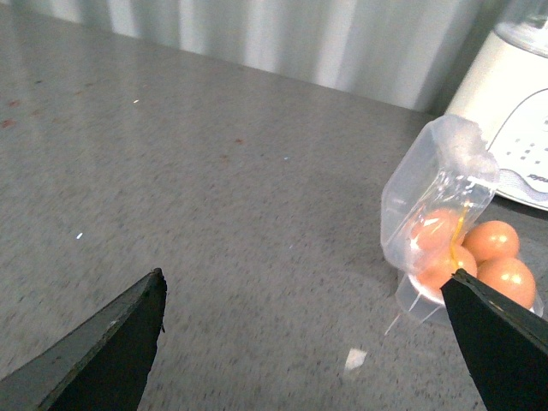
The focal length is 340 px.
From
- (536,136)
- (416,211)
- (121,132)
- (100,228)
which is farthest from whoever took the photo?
(121,132)

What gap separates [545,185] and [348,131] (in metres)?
0.259

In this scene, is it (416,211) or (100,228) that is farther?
(100,228)

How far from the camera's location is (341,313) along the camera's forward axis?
0.867 feet

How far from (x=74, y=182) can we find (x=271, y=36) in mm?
466

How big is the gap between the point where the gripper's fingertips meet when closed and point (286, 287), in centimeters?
17.9

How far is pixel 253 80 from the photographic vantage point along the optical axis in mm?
644

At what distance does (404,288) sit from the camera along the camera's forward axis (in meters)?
0.273

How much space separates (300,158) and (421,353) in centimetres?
26.9

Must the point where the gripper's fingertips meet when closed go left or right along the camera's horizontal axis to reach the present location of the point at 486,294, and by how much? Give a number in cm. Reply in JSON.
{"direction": "right", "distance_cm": 4.6}

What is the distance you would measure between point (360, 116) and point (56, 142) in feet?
1.493

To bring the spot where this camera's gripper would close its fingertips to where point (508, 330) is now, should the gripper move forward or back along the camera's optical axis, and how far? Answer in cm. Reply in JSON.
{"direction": "back", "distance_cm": 2.5}

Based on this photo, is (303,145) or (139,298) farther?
(303,145)

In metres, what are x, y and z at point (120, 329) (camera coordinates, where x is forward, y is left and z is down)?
(0.074, 0.033, 0.026)

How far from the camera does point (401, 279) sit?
291 mm

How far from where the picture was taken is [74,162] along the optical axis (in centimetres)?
36.3

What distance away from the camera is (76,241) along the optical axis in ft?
0.918

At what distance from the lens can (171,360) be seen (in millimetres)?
218

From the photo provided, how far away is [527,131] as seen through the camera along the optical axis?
36.1 centimetres

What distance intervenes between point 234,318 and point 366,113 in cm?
47.6

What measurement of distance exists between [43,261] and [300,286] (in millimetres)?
202

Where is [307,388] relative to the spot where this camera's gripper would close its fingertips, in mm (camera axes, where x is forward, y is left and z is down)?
(115, -13, 92)

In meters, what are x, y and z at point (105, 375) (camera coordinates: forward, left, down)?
(0.070, 0.035, 0.034)

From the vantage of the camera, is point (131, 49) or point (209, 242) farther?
point (131, 49)

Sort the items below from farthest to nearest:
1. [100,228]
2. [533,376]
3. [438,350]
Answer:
[100,228]
[438,350]
[533,376]

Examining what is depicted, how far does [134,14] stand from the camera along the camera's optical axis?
68.6cm

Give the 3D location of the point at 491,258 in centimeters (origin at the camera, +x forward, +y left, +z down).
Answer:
(26.9, -17.2, 3.8)
